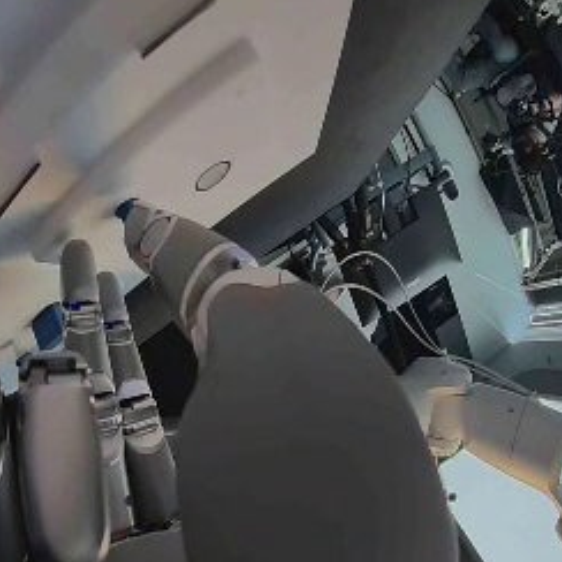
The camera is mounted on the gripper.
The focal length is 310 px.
Question: From where this photo was taken, how far away is point (388, 61)?
(a) 19.7 cm (b) 11.1 cm (c) 6.2 cm (d) 35.0 cm
Answer: (a)

Question: Does the camera see point (249, 100) from a shorter distance than point (346, 79)?
(a) Yes (b) No
Answer: (a)

Question: What is the true 3D distance from point (192, 210) to point (447, 259)?
(a) 35.1 cm (b) 57.3 cm (c) 93.5 cm (d) 152.7 cm
Answer: (d)

Question: What's the spatial distance between point (388, 224) and point (438, 229)?
(a) 12.1 cm (b) 25.0 cm
Answer: (b)

